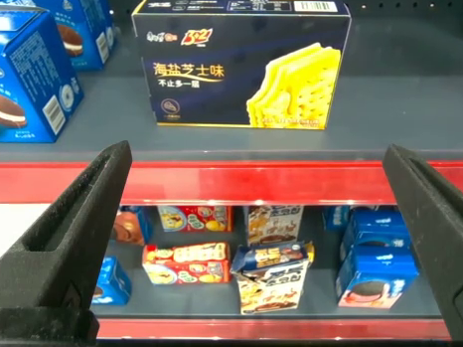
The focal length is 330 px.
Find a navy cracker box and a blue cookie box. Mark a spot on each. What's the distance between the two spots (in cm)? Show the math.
Navy cracker box: at (243, 55), depth ~ 26.3 cm
Blue cookie box: at (113, 281), depth ~ 57.5 cm
Offset in the image plane ~ 35.7 cm
Depth offset = 57.5 - 26.3 = 31.2 cm
Straight-line distance = sqrt(offset in the image plane**2 + depth offset**2) = sqrt(35.7**2 + 31.2**2) = 47.4 cm
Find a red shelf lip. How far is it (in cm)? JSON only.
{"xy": [219, 182], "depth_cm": 29.9}
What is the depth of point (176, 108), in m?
0.315
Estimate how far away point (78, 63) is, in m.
0.389
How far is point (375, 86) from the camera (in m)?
0.368
